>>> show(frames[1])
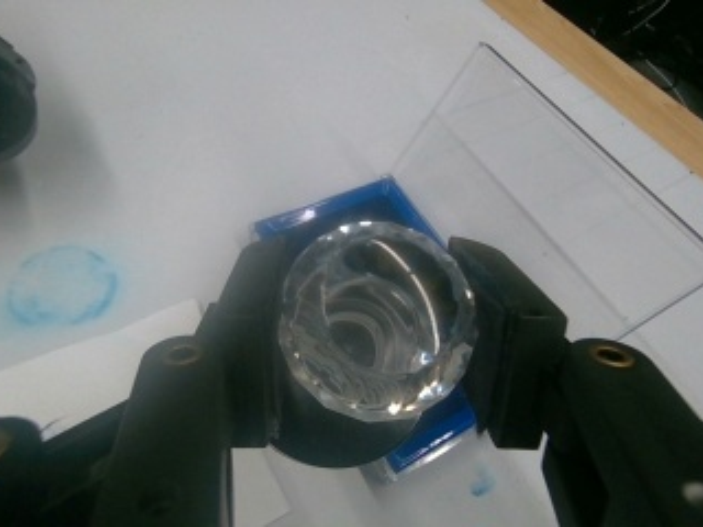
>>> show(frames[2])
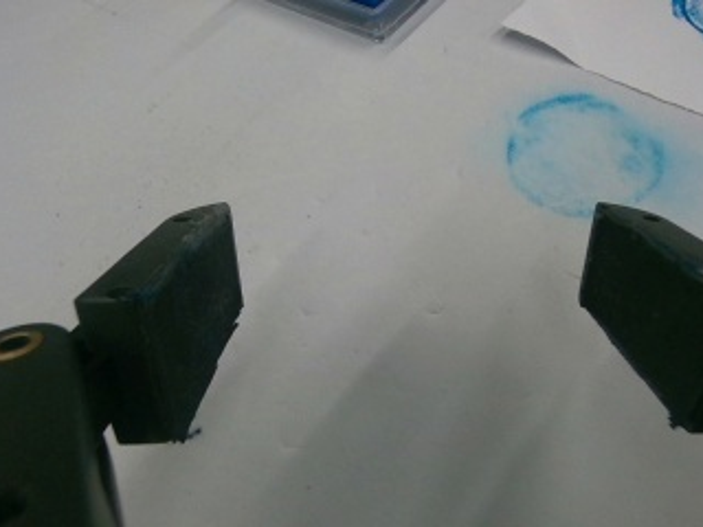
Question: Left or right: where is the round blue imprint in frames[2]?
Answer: Right.

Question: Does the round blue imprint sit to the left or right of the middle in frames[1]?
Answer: Left.

